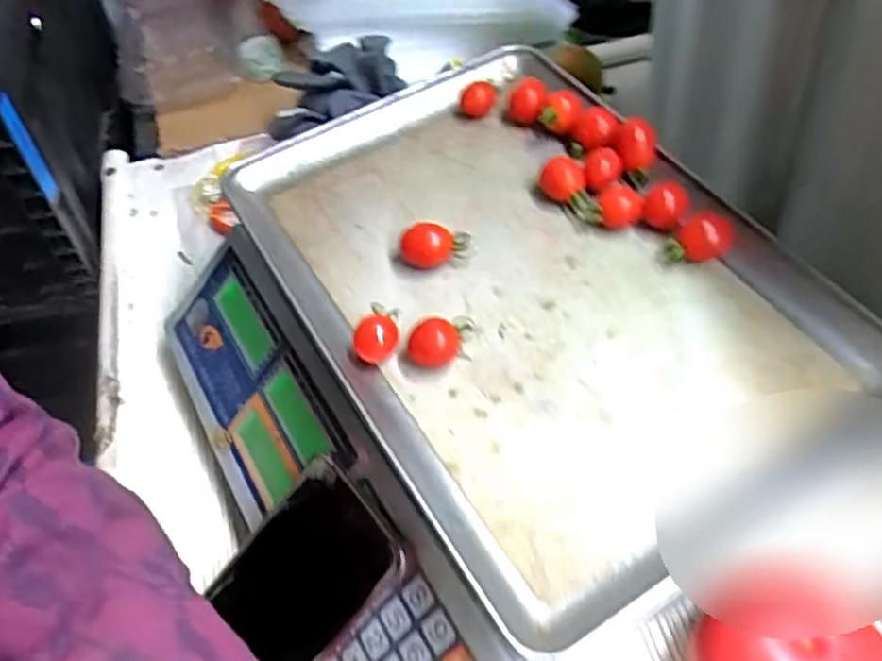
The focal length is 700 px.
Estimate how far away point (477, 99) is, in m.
0.445
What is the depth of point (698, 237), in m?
0.360
